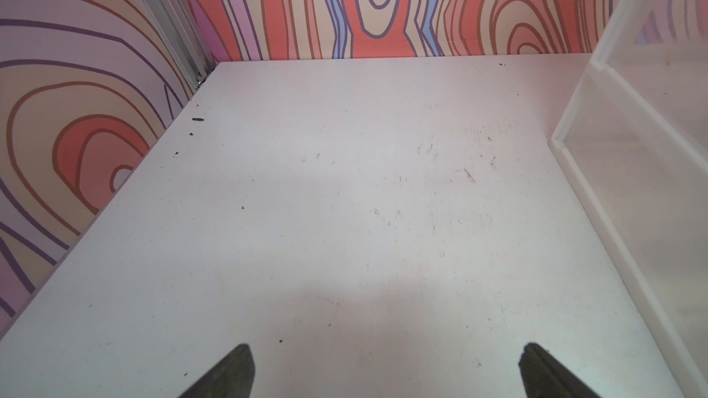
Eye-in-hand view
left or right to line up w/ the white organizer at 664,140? Right
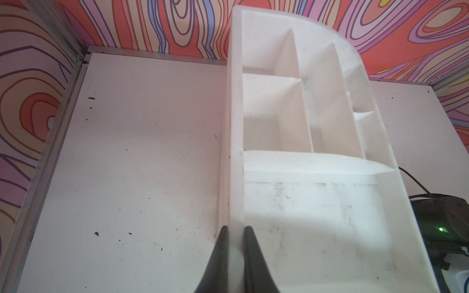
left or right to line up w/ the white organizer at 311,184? Right
